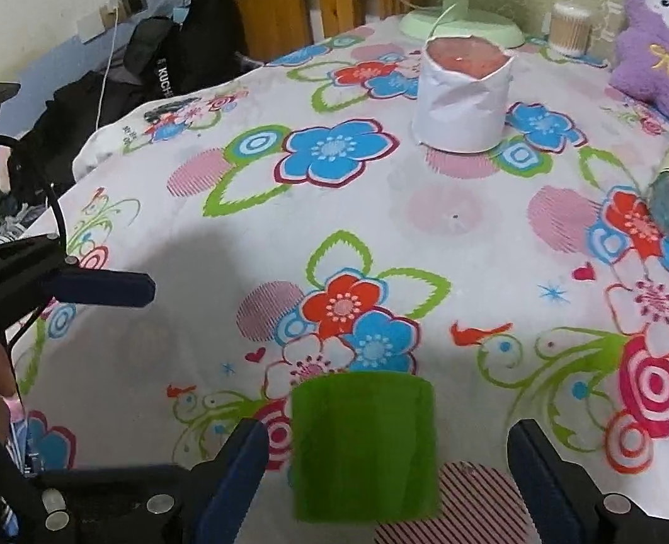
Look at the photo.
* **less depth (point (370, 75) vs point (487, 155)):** Point (487, 155)
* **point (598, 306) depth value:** 169 millimetres
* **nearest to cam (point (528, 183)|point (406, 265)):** Point (406, 265)
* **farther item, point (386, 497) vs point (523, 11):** Point (523, 11)
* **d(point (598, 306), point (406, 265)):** 107 millimetres
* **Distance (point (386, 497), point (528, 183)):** 216 millimetres
